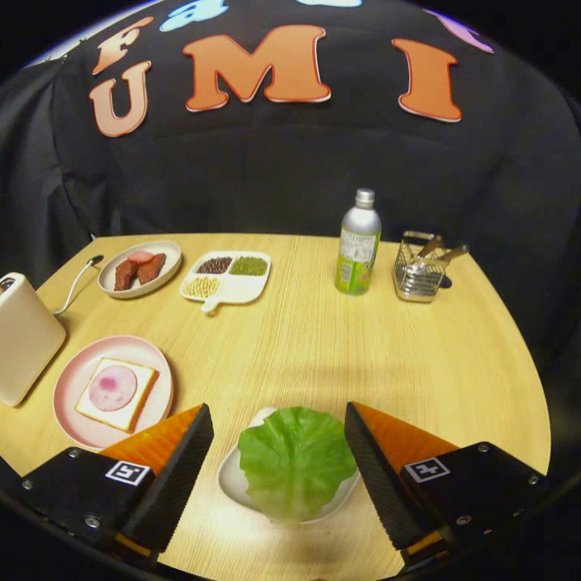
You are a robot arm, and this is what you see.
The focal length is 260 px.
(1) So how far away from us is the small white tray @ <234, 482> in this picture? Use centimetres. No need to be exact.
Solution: 21 centimetres
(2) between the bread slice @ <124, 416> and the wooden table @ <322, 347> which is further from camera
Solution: The wooden table
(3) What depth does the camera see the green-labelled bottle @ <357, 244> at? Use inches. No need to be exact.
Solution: 14 inches
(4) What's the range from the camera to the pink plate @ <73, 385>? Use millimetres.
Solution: 288 millimetres
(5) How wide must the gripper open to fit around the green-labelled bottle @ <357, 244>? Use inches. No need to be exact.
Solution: 2 inches
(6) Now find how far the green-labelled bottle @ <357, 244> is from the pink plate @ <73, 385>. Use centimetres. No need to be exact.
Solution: 49 centimetres
